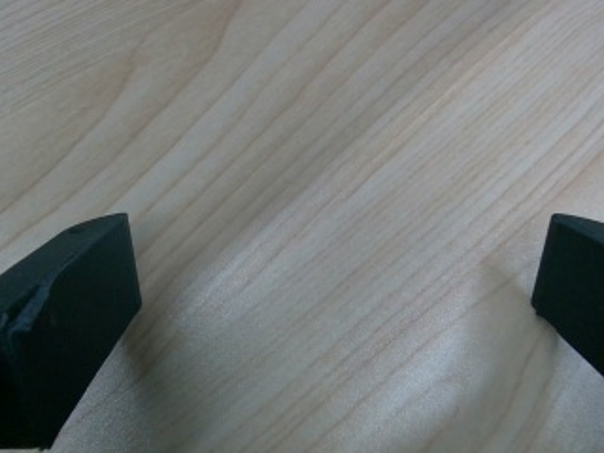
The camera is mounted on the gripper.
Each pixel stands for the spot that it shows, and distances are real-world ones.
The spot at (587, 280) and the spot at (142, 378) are 3.7 in apart.
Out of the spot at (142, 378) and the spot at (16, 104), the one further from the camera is the spot at (16, 104).
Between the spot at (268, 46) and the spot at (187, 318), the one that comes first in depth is the spot at (187, 318).
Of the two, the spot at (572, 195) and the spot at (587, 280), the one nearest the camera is the spot at (587, 280).
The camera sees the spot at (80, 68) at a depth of 5.2 in.
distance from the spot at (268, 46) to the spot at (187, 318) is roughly 3.6 in
